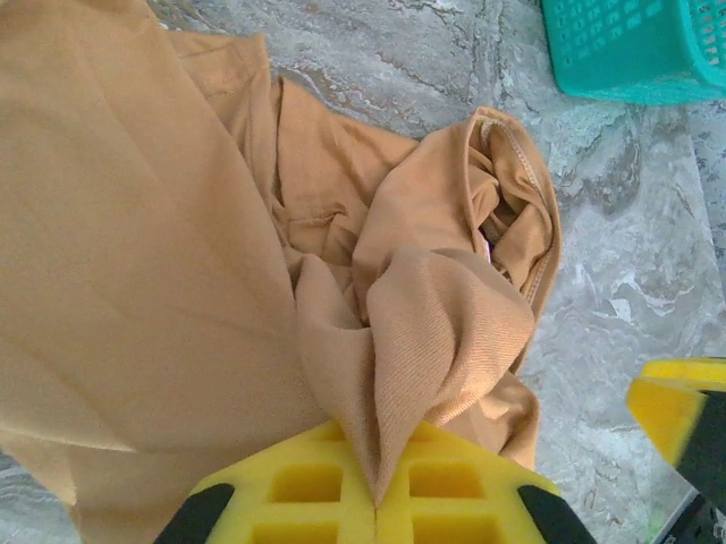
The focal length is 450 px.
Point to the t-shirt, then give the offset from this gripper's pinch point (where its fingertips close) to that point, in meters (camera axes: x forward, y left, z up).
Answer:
[148, 261], offset (0.076, 0.086, 0.039)

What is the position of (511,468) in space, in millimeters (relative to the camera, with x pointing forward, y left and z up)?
(67, -22, -30)

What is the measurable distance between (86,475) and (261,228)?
4.27 inches

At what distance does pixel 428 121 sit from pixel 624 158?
0.24 metres

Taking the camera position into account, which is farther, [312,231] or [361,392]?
[312,231]

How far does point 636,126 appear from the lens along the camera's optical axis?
1.420 ft

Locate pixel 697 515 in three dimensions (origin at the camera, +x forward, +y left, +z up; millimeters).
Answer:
(421, -314, -232)

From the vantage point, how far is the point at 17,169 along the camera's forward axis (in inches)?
5.95

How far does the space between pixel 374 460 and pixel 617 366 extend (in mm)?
378

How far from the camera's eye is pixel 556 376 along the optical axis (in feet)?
1.08

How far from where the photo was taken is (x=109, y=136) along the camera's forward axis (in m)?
0.17

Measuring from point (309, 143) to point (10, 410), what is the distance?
162 millimetres

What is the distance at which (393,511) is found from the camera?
0.06 m

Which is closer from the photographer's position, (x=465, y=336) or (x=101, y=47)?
(x=465, y=336)

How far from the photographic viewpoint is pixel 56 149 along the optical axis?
156mm

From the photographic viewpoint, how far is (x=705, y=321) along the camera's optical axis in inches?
18.99

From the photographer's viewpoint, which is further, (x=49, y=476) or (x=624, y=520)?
(x=624, y=520)

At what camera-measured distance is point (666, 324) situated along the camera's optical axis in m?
0.43
